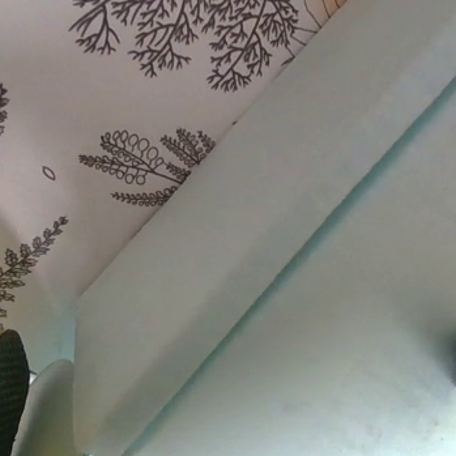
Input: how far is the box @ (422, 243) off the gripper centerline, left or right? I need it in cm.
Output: 2.9 centimeters to the right
